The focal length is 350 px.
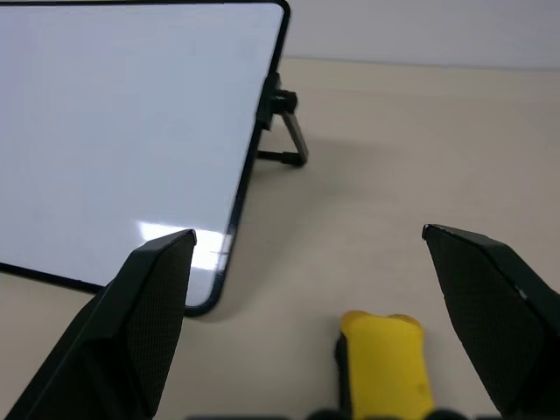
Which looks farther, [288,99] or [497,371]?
[288,99]

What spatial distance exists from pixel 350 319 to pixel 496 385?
0.377ft

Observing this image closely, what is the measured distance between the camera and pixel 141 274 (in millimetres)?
71

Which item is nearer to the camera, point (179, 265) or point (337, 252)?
point (179, 265)

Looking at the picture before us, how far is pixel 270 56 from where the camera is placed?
0.697 feet

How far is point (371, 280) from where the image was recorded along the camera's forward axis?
0.746 feet

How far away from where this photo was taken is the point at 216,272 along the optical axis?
0.183 metres

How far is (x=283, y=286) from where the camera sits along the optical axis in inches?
8.93

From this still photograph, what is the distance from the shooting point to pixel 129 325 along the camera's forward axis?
62mm

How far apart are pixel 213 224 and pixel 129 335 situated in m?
0.130

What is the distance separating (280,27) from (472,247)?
7.52 inches

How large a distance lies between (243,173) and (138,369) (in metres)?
0.142

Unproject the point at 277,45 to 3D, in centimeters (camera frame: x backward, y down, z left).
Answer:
(-21.6, -10.3, -0.1)

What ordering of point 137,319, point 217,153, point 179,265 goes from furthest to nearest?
point 217,153
point 179,265
point 137,319

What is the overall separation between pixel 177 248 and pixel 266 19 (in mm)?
187

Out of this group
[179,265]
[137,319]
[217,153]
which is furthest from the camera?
[217,153]

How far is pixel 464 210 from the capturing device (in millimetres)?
253

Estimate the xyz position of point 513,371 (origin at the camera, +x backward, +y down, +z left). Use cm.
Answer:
(-6.7, 3.2, -4.7)

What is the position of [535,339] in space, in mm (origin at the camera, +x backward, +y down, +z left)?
(-61, 23, -47)

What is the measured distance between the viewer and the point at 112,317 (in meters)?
0.061

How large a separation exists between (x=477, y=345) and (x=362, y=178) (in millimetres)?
212

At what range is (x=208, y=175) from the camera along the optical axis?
198mm

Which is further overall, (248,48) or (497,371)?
(248,48)
